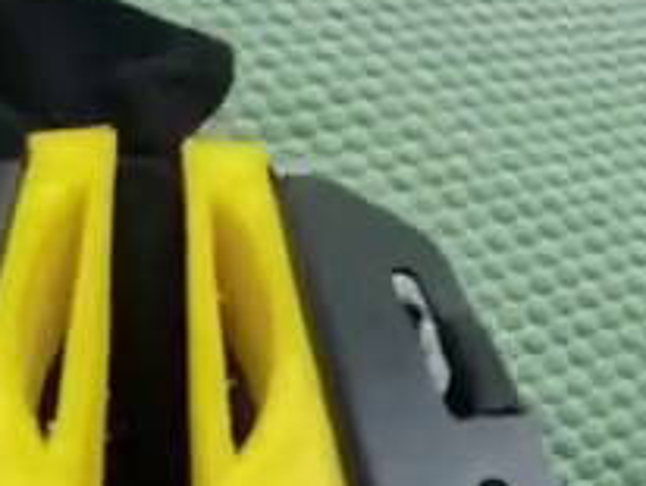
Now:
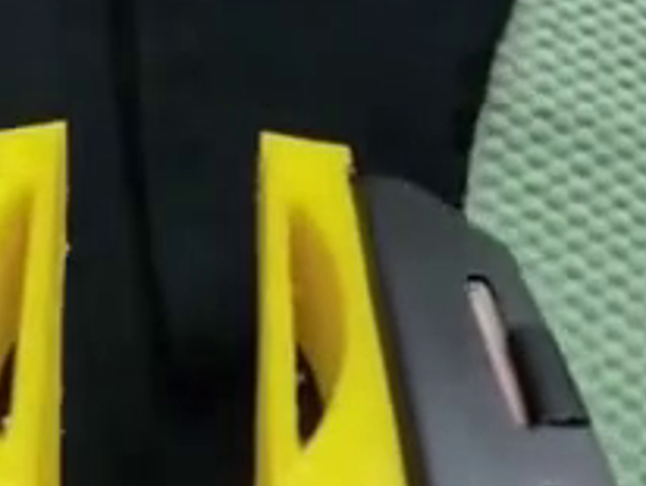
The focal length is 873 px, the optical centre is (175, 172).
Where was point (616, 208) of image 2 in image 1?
out of view
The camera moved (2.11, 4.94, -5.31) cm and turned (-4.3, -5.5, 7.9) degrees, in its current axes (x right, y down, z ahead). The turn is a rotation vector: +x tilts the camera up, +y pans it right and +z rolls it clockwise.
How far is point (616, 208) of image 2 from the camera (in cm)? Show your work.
Same point in image 1: out of view, so can't triangulate
Estimated depth ~ 20.4 cm
